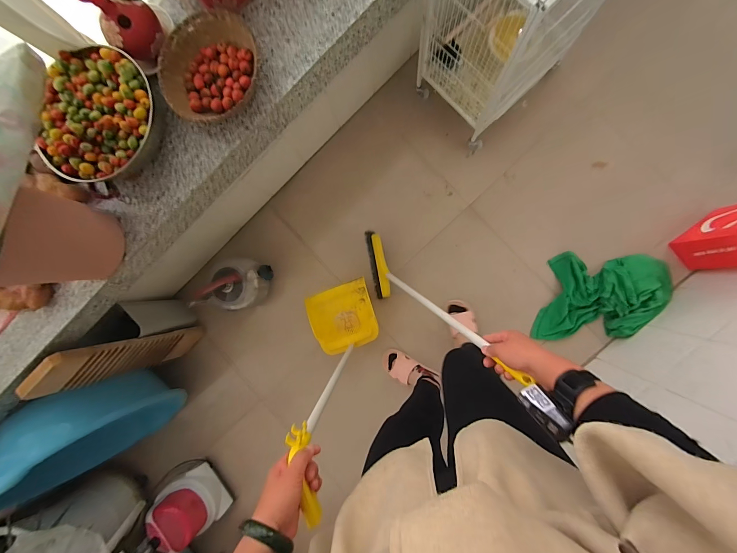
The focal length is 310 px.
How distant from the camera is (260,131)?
0.78 m

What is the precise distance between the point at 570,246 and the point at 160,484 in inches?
76.92

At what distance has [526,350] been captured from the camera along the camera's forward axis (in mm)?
493

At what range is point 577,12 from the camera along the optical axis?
91.7 cm

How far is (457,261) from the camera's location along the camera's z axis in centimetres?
129.0

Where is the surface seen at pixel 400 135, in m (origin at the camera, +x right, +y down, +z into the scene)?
(0.131, -0.573, 1.279)

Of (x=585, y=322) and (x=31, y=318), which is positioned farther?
(x=585, y=322)

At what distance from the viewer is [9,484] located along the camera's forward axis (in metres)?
0.88

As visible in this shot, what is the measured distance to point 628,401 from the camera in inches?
15.49

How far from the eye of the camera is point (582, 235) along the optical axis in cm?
127.7

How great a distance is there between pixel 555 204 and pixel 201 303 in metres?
1.50

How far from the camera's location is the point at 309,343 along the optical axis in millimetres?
1448

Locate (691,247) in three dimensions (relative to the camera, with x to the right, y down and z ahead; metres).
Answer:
(1.138, -0.102, 1.106)

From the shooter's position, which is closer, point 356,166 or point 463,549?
point 463,549

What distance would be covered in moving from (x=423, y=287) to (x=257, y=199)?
0.80 metres

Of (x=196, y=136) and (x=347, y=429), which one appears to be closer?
(x=196, y=136)

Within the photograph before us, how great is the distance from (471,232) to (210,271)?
1.11m

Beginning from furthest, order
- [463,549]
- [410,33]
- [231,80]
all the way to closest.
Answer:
[410,33], [231,80], [463,549]

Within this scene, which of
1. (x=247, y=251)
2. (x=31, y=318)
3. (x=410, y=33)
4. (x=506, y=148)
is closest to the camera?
(x=31, y=318)

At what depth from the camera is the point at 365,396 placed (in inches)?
48.04

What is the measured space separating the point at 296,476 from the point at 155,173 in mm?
760

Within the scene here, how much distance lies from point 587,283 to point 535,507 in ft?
3.59

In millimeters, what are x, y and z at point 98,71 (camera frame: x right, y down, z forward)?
(-607, -462, 706)
